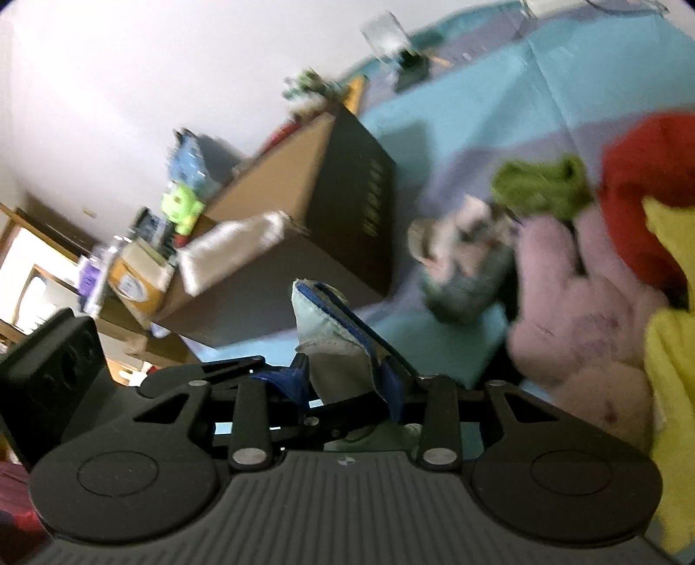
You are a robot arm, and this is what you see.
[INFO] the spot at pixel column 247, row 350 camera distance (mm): 392
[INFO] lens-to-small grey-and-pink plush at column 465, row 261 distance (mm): 189
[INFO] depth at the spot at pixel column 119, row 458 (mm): 45
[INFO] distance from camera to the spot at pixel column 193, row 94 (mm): 696
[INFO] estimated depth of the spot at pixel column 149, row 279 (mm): 838
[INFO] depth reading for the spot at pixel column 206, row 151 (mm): 892
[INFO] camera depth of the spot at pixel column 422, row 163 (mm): 340
